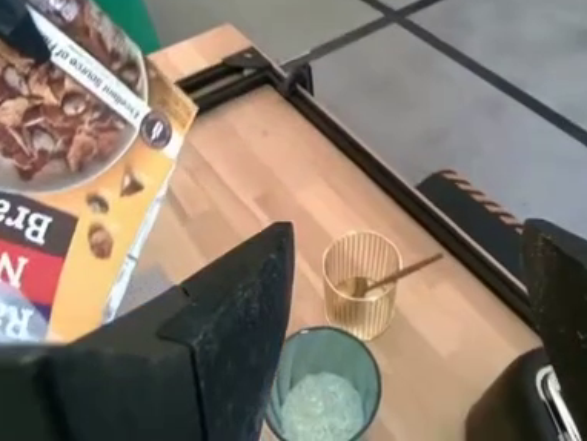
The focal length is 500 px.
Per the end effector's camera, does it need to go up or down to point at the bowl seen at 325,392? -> Down
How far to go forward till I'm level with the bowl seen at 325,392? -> 24.6 centimetres
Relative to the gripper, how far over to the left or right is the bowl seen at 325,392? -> Left by 4.0 centimetres
